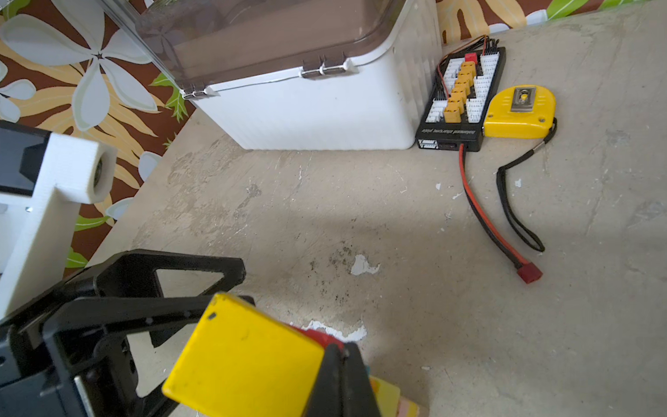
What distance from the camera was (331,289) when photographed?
12.13 inches

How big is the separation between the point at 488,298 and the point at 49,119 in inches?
30.09

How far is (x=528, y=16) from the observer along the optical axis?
38.4cm

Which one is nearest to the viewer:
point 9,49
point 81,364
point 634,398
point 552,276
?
point 81,364

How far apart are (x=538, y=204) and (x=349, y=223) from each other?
182 mm

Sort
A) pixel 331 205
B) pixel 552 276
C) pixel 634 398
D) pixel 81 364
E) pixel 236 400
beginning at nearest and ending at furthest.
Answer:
pixel 236 400 → pixel 81 364 → pixel 634 398 → pixel 552 276 → pixel 331 205

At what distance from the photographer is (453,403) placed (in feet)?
0.712

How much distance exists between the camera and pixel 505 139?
0.974 feet

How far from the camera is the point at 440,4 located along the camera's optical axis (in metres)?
0.412

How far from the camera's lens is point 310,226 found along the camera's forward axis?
36.4 centimetres

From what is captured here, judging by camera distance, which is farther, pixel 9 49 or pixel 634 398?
pixel 9 49

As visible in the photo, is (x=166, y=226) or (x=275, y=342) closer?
(x=275, y=342)

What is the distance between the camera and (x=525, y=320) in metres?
0.220

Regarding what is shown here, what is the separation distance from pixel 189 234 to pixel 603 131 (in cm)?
52.4

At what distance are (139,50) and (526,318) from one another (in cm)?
85.2

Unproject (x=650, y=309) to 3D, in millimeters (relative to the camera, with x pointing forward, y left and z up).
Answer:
(191, -205, -61)

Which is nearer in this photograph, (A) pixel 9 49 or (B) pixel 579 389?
(B) pixel 579 389

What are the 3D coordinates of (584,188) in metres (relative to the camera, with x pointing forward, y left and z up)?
(0.243, -0.210, 0.016)

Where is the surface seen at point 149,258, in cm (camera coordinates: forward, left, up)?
(21.3, 12.8, -3.2)

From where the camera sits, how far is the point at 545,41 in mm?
338

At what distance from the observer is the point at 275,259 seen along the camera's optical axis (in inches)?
14.31

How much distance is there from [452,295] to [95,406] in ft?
0.763

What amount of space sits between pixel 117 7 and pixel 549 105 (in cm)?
80.1
